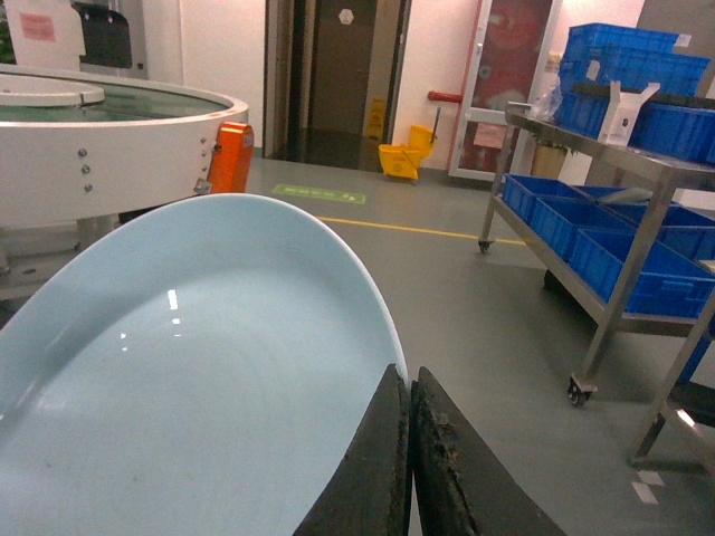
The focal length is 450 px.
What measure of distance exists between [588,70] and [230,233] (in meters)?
2.50

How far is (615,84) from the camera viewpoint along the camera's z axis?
183.7 cm

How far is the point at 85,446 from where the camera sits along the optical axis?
0.494 ft

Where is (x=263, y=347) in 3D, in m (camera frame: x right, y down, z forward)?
(-0.033, 0.023, 0.148)

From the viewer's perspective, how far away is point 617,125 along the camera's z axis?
1858mm

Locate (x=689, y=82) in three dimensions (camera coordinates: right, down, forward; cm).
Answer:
(143.9, -87.0, 195.6)

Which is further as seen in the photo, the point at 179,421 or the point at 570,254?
the point at 570,254

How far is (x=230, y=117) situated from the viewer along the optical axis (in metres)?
1.61

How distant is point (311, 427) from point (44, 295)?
0.12m

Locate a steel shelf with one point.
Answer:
[626, 179]

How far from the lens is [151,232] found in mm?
167

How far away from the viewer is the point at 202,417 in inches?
5.63

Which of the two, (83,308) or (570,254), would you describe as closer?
(83,308)

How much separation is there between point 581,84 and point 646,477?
1722mm

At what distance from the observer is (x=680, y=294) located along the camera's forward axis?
154.8cm

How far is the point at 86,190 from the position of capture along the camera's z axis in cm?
118.0

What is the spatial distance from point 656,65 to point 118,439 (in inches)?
96.97

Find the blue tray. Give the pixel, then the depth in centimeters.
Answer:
[190,379], 15.3 centimeters

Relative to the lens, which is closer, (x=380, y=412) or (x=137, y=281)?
(x=380, y=412)
